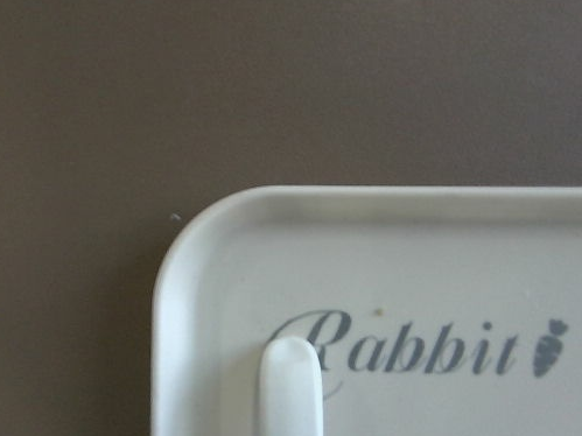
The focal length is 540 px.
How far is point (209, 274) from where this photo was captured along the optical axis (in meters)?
0.16

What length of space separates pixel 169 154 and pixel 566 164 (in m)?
0.12

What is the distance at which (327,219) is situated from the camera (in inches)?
6.21

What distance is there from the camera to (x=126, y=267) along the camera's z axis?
16.4 cm

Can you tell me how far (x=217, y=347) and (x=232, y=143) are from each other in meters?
0.06

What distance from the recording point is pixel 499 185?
163 mm

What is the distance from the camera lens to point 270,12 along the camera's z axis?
16.5cm

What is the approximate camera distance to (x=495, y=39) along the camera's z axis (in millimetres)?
164

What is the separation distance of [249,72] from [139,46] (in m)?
0.04

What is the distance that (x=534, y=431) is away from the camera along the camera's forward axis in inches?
6.22

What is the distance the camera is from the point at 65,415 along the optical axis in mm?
163

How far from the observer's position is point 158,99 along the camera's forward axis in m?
0.17

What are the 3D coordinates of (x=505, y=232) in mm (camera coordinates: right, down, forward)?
(62, 4, 159)

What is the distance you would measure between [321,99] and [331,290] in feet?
0.19

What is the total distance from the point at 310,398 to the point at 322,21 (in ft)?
0.37

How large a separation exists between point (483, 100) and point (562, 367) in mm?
81

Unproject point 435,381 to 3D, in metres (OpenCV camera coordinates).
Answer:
(0.042, 0.048, 0.159)

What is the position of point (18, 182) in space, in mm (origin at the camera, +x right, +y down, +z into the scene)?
(-85, -11, 165)
